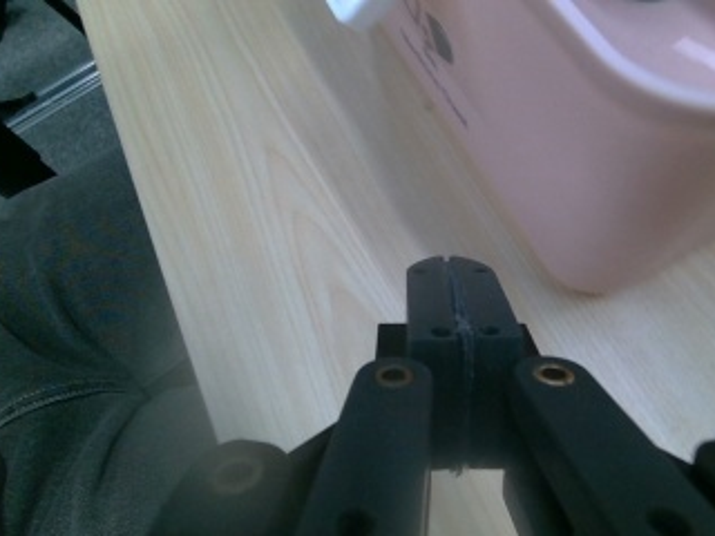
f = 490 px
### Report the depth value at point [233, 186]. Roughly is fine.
approx. 25 cm

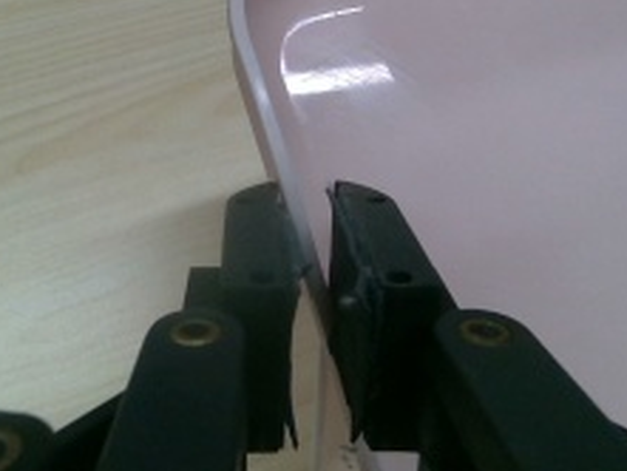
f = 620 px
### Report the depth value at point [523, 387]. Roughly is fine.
approx. 7 cm

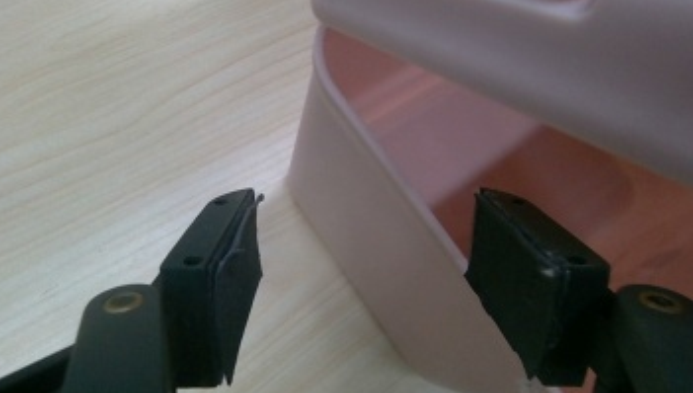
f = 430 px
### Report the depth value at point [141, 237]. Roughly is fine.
approx. 22 cm

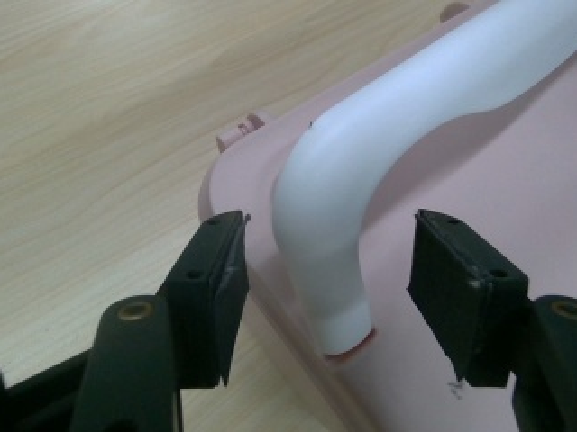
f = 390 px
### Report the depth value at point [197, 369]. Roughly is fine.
approx. 8 cm

